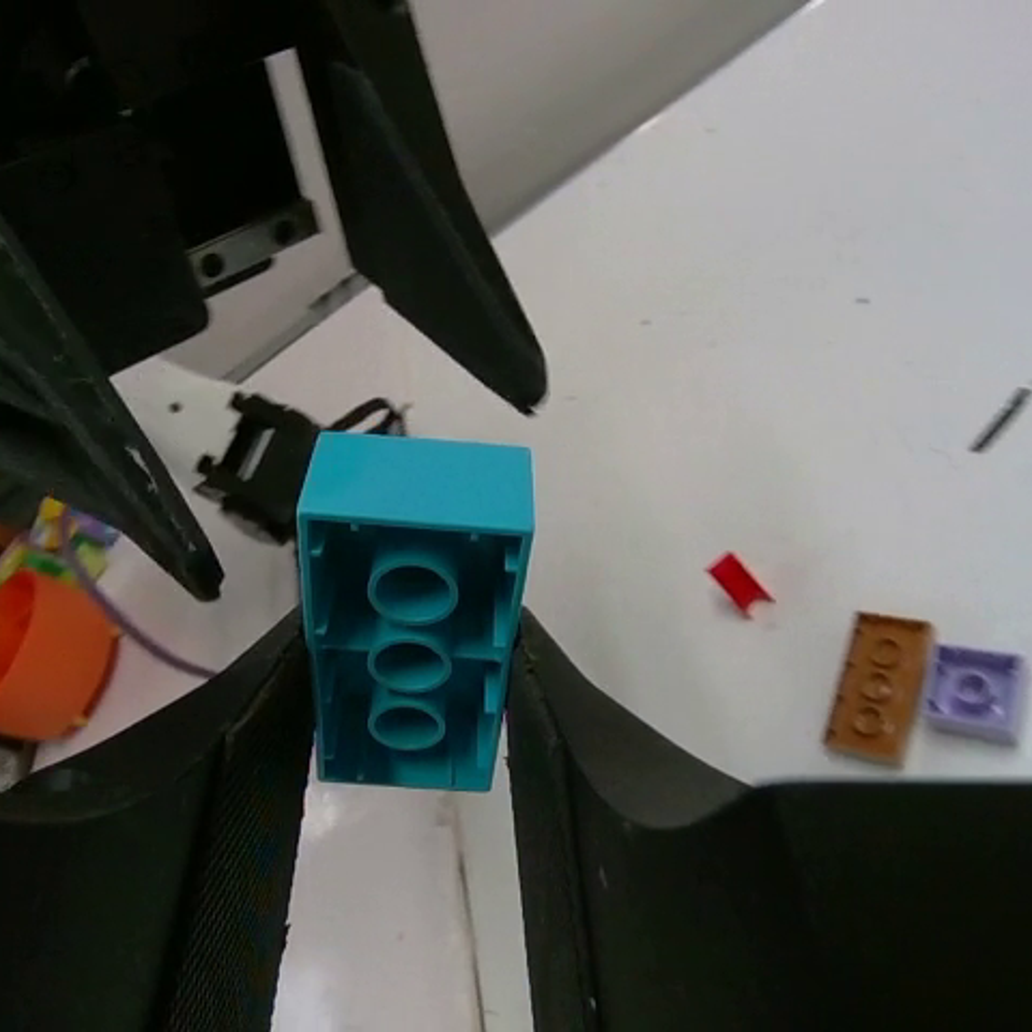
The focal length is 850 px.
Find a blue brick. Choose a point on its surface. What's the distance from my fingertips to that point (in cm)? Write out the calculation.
Where the fingertips would meet: pixel (414, 622), depth ≈ 14.9 cm
Blue brick: pixel (413, 525), depth ≈ 11.0 cm
Ahead = object depth - fingertip depth = 11.0 - 14.9 = -3.9 cm
Right of the fingertips ≈ 0.2 cm
Down from the fingertips ≈ -1.7 cm
Distance = sqrt(ahead^2 + right^2 + down^2) = sqrt((-3.9)^2 + 0.2^2 + (-1.7)^2) = 4.3 cm
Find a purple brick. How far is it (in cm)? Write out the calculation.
Pixel: (977, 689)
Edge pixels: (969, 733), (981, 650)
Span in pixels = sqrt((981 - 969)^2 + (733 - 650)^2) = 84 px
Real span ≈ 3.4 cm
Distance from the camera = focal length * real span / span in pixels = 850 * 3.4 / 84 = 34.4 cm
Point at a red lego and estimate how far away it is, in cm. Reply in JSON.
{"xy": [729, 570], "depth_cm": 41.9}
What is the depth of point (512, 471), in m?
0.12
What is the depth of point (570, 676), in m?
0.11
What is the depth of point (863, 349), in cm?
46.2
